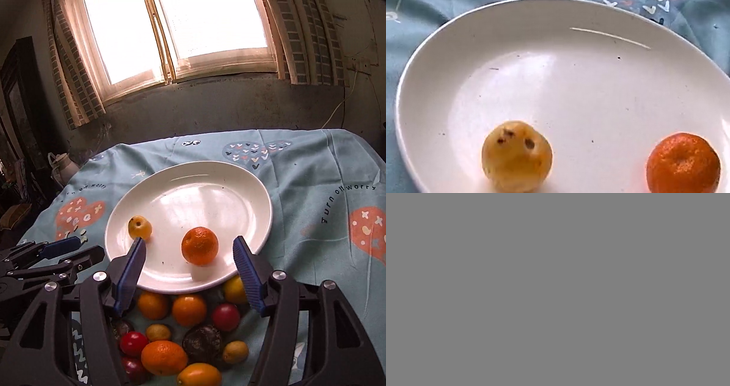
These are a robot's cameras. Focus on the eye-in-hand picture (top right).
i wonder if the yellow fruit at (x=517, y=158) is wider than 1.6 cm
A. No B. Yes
B
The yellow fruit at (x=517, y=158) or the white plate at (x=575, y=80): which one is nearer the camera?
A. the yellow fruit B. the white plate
A
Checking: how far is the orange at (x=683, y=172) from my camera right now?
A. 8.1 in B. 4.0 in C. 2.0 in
A
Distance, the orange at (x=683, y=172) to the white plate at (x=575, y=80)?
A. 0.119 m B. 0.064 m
A
